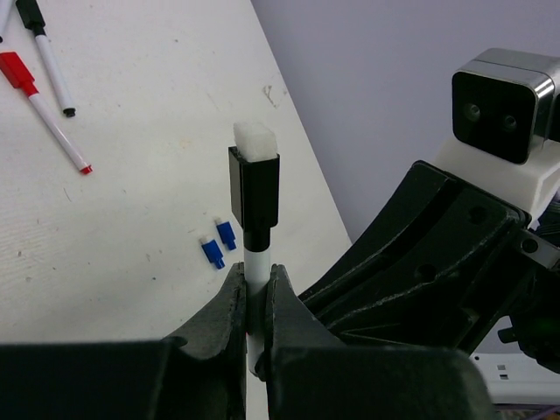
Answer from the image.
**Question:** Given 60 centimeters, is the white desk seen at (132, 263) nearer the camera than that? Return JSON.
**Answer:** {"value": true}

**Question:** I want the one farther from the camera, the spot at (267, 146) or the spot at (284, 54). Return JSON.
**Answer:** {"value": "spot at (284, 54)"}

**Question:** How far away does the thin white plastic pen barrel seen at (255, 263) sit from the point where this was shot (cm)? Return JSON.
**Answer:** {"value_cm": 11}

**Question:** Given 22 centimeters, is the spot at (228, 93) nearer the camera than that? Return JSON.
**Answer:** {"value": false}

